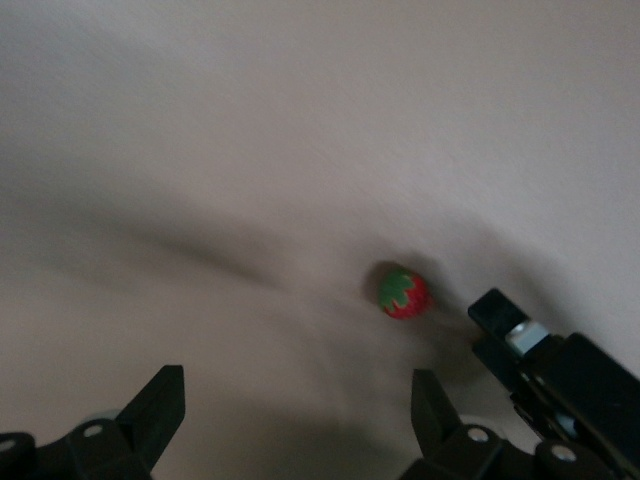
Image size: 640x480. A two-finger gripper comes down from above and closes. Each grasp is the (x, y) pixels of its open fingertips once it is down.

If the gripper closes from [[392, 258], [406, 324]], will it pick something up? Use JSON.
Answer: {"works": true}

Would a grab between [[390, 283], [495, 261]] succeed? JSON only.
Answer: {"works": false, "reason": "finger_hits_object"}

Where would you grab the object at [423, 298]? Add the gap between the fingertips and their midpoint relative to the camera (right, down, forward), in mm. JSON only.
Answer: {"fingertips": [[380, 325], [425, 260]], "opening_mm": 51, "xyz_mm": [51, 31, 248]}

